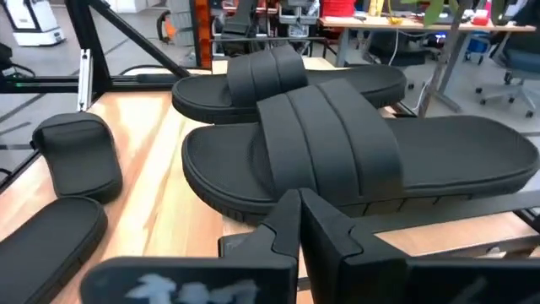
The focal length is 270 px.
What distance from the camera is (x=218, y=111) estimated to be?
0.255 m

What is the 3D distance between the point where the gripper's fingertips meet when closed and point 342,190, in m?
0.052

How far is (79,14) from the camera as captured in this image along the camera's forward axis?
58.1cm

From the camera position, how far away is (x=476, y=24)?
2.133 m

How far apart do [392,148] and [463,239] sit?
75 mm

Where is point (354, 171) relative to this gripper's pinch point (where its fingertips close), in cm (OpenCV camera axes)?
(3.6, -0.7, 4.1)

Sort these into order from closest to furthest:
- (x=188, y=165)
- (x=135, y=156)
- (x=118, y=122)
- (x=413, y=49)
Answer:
(x=188, y=165) < (x=135, y=156) < (x=118, y=122) < (x=413, y=49)

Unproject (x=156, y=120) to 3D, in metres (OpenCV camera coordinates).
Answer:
(-0.242, -0.066, 0.574)

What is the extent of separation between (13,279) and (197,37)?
7.657 feet

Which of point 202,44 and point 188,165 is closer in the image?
point 188,165

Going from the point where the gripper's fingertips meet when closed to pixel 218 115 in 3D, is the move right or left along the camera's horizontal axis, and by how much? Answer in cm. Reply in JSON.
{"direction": "left", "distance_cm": 6.0}

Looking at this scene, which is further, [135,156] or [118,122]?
[118,122]

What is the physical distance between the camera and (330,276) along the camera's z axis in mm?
66

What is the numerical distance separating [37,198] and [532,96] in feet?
12.354

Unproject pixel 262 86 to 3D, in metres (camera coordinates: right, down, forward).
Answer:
(-0.008, -0.060, 0.253)

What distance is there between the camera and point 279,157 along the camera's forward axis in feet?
0.507

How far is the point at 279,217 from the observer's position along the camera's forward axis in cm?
7.7

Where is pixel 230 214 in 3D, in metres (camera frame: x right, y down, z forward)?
(-0.025, 0.039, 0.168)

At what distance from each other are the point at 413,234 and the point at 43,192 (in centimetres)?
47.2

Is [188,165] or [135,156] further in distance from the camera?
[135,156]

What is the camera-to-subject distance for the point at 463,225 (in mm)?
171

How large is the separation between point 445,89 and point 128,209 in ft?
10.364

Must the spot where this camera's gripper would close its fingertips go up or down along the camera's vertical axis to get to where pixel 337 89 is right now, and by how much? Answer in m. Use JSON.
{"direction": "up", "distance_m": 0.062}

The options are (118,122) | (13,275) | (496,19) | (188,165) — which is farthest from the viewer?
(496,19)

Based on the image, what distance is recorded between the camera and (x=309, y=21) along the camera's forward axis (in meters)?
2.034

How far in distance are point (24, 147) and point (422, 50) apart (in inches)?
128.91

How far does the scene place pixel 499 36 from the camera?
96.71 inches
